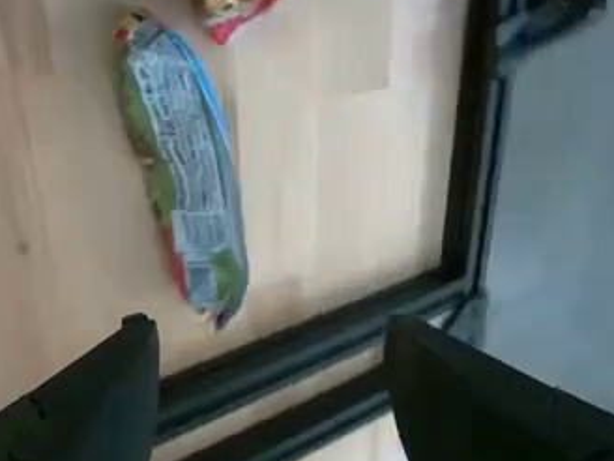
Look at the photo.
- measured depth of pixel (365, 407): 370 millimeters
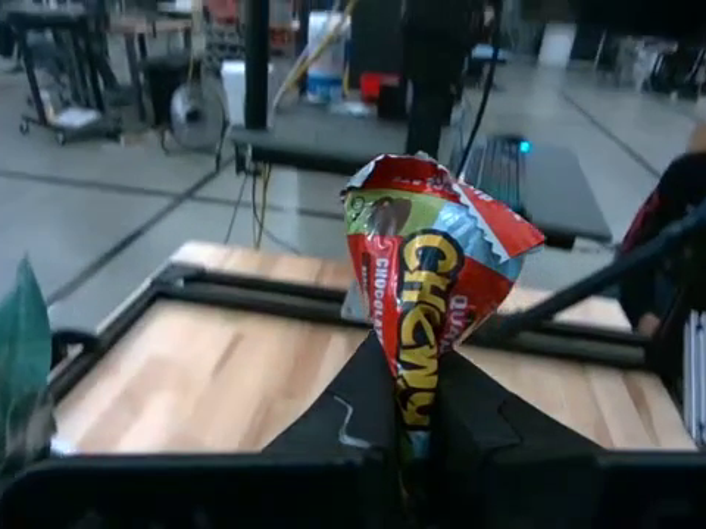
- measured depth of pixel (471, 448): 61 millimeters
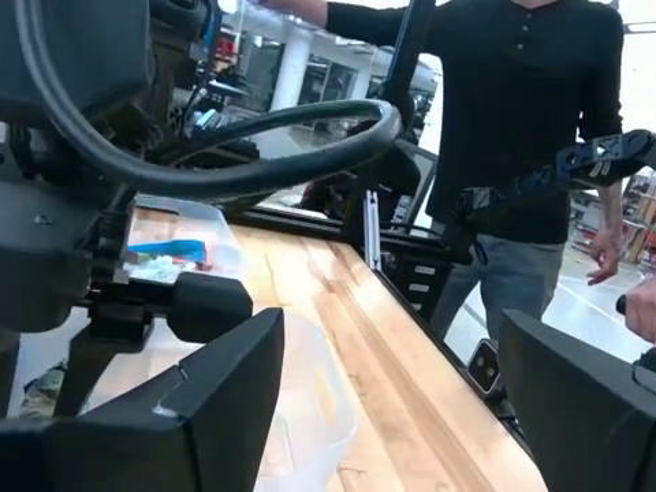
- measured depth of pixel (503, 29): 840 millimeters
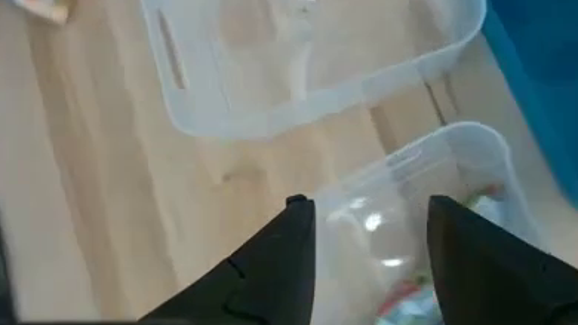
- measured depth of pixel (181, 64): 390 millimeters
